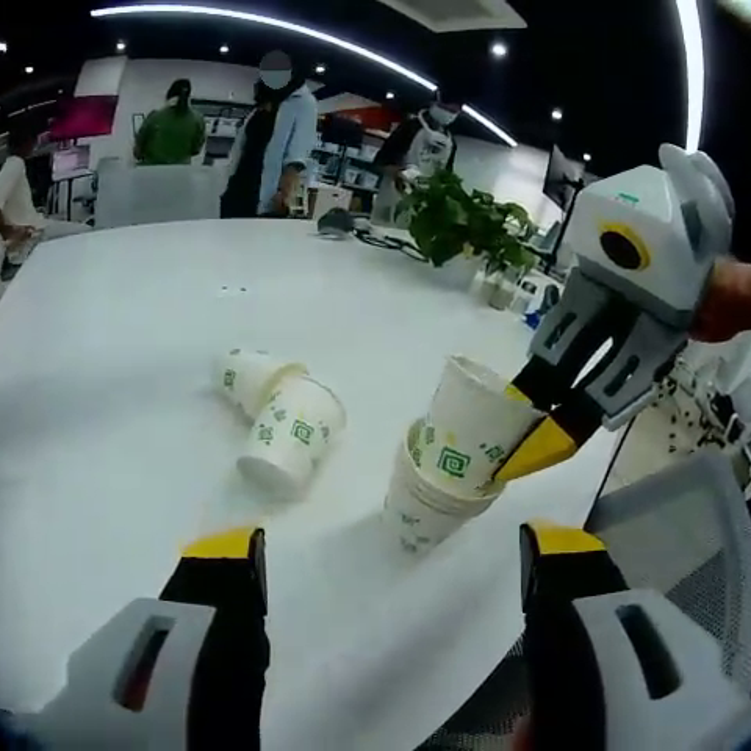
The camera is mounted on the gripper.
1. If the screen darkens row by row starting at the top, which of the potted plant or the paper cup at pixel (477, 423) goes dark first?
A: the paper cup
B: the potted plant
B: the potted plant
2. Suppose the image is a map with north at the top. Is the paper cup north of the potted plant?
A: yes
B: no
B: no
3. In a nearest-first ordering of the paper cup and the potted plant by distance from the camera, would placing the potted plant first be wrong or correct?
A: correct
B: wrong
B: wrong
4. First claim: the potted plant is not nearer the camera than the paper cup. Second claim: the paper cup is not nearer the camera than the potted plant. Which is mistaken, the second claim or the first claim?
A: the first claim
B: the second claim
B: the second claim
